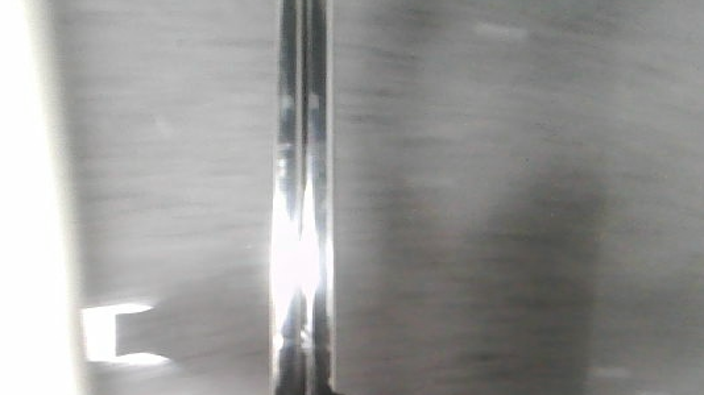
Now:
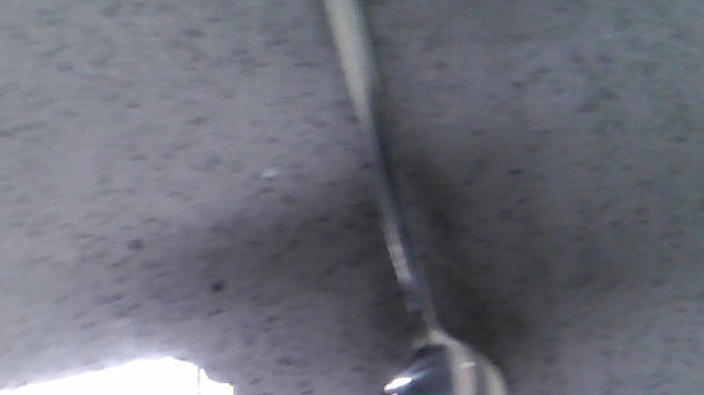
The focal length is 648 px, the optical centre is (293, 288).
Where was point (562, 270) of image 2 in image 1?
out of view
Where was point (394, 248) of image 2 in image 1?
out of view
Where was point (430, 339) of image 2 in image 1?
out of view
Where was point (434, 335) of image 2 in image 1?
out of view
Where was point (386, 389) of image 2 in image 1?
out of view
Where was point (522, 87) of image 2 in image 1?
out of view
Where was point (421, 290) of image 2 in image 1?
out of view
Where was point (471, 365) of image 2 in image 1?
out of view
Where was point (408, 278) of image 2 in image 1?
out of view
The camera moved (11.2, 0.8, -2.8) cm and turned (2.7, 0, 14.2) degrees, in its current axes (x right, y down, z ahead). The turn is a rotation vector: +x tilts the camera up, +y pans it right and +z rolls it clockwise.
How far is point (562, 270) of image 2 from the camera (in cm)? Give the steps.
Match in image 1: out of view, so can't triangulate
Depth ≈ 19.7 cm
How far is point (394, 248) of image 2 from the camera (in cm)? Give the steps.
Match in image 1: out of view, so can't triangulate
Depth ≈ 19.4 cm
